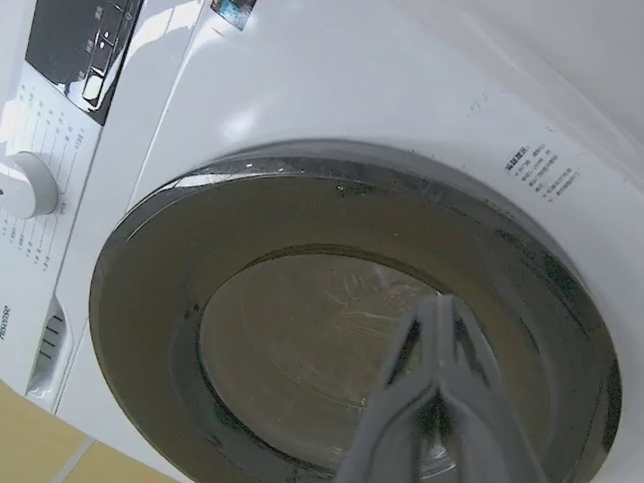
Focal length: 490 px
(1) Can you tell how far the surface at (x=571, y=244) is from the camera (inches)?
Solution: From the look of it, the surface at (x=571, y=244) is 14 in from the camera.
(2) I'd like the distance from the camera to the surface at (x=162, y=182). (in inches)
Solution: Measured from the camera, the surface at (x=162, y=182) is 17 in away.
(3) What's the front-to-back distance from the surface at (x=461, y=165) to the surface at (x=76, y=147), relative to the camera (inches)?
Solution: With the surface at (x=461, y=165) set to zero depth, the surface at (x=76, y=147) sits at 4 in.
(4) depth from camera for the surface at (x=403, y=53)
(in inches)
Solution: The distance between the lens and the surface at (x=403, y=53) is 13 in.
(5) which one closer to camera, the surface at (x=570, y=12) or the surface at (x=318, y=438)?
Solution: Between the surface at (x=570, y=12) and the surface at (x=318, y=438), the one more in the foreground is the surface at (x=318, y=438).
